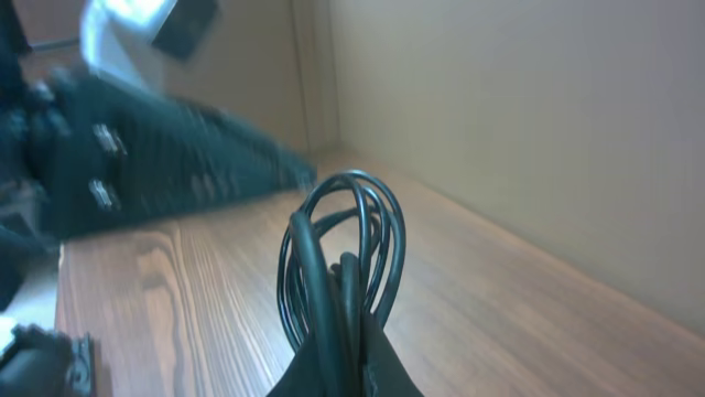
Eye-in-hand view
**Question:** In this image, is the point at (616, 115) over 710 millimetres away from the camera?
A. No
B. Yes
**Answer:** A

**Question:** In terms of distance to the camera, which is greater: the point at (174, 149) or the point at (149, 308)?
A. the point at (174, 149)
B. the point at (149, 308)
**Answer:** B

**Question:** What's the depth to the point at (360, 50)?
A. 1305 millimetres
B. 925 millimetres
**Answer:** B

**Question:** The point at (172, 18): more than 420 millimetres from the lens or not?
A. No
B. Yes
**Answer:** A

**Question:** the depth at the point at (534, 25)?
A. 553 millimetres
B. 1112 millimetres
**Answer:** A

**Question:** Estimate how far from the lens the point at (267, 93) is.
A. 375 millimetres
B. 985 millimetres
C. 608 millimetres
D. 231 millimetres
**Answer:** B

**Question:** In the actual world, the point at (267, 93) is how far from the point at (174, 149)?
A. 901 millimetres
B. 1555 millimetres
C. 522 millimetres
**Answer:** A

